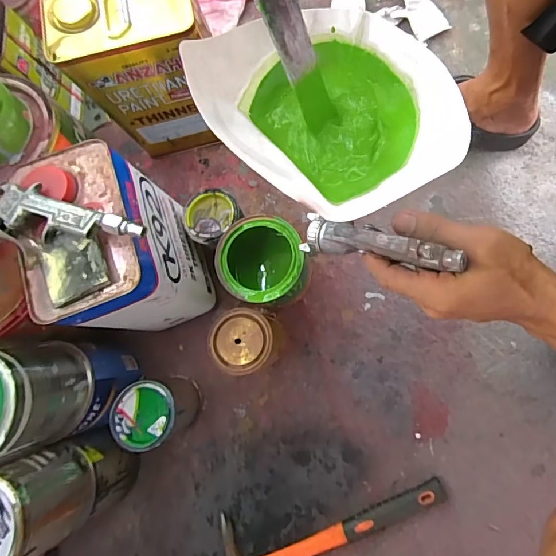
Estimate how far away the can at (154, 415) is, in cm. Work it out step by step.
Opposite edges: (109, 413), (198, 413)
Physical size ≈ 11.4 cm
Size in the image = 198 − 109 = 89 px
Focal length ≈ 430 px
Depth = focal length × physical size ÷ size in the image = 430 × 11.4 ÷ 89 = 55.1 cm
